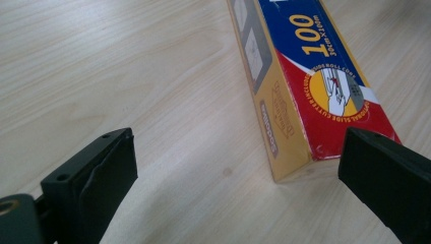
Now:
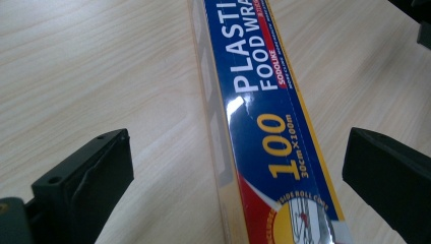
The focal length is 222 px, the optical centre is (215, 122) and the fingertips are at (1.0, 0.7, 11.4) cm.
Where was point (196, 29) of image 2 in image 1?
out of view
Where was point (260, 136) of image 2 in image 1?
[293, 28]
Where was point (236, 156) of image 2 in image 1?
[272, 38]
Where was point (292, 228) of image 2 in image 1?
[325, 86]
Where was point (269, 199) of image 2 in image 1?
[305, 68]
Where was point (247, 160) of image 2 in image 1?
[283, 41]
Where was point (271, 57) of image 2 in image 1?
out of view
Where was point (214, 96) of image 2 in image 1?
[250, 16]
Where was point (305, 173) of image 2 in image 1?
[333, 52]
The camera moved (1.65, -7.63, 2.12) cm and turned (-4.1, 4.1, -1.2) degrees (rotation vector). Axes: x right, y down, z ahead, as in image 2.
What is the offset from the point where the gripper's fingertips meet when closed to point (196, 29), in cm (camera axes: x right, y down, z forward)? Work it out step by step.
Same point in image 1: out of view, so can't triangulate
Estimated depth ≈ 18.7 cm
Right of the camera = (x − centre x) × depth / focal length = (196 − 215) × 18.7 / 222 = -1.6 cm
Down from the camera = (y − centre y) × depth / focal length = (29 − 122) × 18.7 / 222 = -7.8 cm
From the fingertips = (right, down, depth) − fingertips = (-1.6, -7.8, 18.7) − (1.0, 0.7, 11.4) = (-2.6, -8.5, 7.3) cm
Between the fingers? no
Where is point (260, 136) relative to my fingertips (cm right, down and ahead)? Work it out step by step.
Same point in image 1: (293, 28)
Lens distortion: small
Without the rotation = (293, 28) rotated by (4.1, -4.1, 1.2) degrees = (280, 13)
Disparity in y = 13 − 136 = -123 px
Pixels from centre = 13 − 122 = -109 px
Depth = (focal length × move down − pixels from centre × move ahead) / disparity = (222 × (-7.63) − (-109) × 2.12) / (-123) = (-1693.86 − (-231.08)) / (-123) = -1462.78 / (-123) = 11.9 cm
Right of the camera = (x − centre x) × depth / focal length = (260 − 215) × 11.9 / 222 = 2.4 cm
Down from the camera = (y − centre y) × depth / focal length = (136 − 122) × 11.9 / 222 = 0.8 cm
From the fingertips = (right, down, depth) − fingertips = (2.4, 0.8, 11.9) − (1.0, 0.7, 11.4) = (1.4, 0.1, 0.5) cm
Between the fingers? maybe
